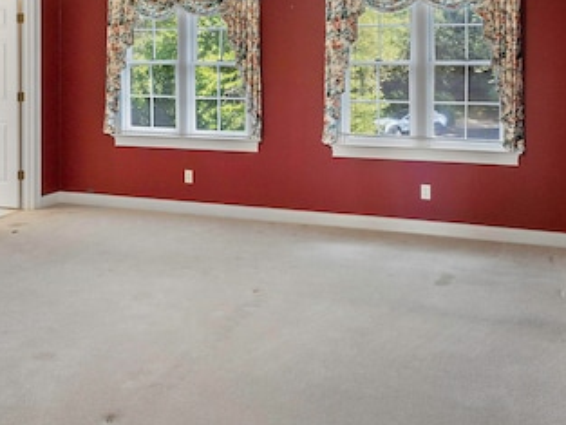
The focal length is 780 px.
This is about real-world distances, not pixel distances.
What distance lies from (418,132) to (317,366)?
3.30 metres

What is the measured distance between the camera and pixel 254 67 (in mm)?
6734

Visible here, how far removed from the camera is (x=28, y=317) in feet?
13.9

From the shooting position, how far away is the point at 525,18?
6064mm

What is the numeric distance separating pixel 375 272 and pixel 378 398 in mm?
2051

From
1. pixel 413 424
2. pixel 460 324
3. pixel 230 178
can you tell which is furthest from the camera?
pixel 230 178

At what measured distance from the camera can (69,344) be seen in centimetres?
384

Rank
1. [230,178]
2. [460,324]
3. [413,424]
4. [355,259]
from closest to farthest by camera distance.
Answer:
1. [413,424]
2. [460,324]
3. [355,259]
4. [230,178]

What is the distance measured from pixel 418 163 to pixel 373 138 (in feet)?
1.44

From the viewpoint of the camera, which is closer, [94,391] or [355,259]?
[94,391]

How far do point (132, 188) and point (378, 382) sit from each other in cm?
441

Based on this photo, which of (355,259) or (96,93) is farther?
(96,93)

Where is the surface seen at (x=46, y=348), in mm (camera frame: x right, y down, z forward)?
(-1168, 669, 3782)

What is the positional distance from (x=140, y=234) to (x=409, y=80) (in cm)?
256

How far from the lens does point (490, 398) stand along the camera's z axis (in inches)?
134

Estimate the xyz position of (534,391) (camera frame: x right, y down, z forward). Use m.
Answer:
(1.05, 0.75, 3.51)

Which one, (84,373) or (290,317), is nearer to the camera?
(84,373)

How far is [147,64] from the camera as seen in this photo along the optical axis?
286 inches

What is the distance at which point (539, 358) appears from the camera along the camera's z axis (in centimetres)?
389

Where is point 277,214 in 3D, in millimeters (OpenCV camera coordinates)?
(-57, 11, 6997)

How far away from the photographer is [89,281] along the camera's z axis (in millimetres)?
4966

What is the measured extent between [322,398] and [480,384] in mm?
723

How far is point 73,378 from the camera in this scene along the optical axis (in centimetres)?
342
